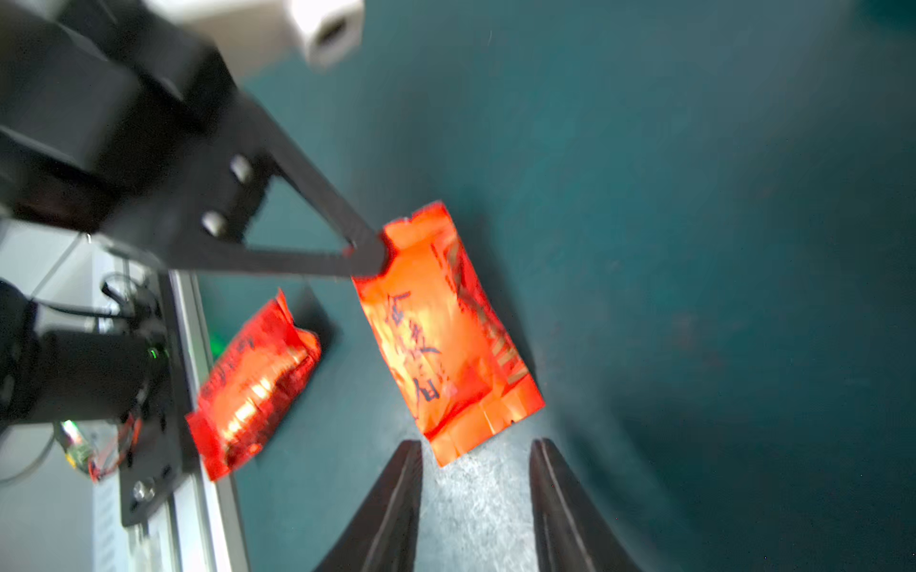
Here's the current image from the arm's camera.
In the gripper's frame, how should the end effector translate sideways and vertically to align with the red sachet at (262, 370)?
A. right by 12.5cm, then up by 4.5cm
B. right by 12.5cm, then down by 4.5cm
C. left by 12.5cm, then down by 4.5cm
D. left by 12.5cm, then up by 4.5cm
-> C
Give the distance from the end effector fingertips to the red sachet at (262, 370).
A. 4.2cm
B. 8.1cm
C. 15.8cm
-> C
